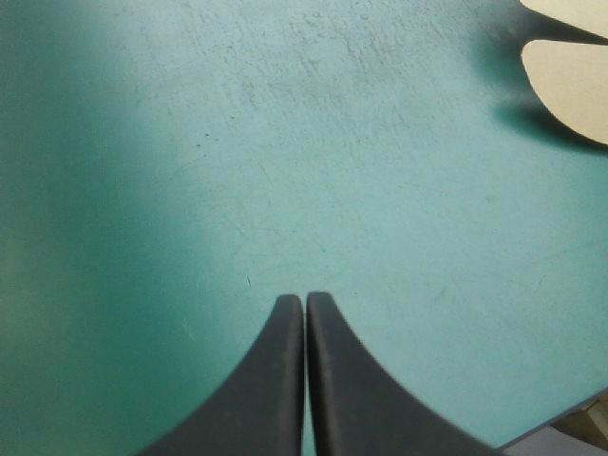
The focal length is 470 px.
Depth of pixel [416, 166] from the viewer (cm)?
That's 41.7cm.
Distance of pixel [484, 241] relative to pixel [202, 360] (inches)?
Straight line: 9.3in.
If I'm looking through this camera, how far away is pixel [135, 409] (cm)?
It's about 31.7cm away.
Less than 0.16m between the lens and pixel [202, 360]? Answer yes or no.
No
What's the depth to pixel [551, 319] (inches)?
13.7in, roughly.
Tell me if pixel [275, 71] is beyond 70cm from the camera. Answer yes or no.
No
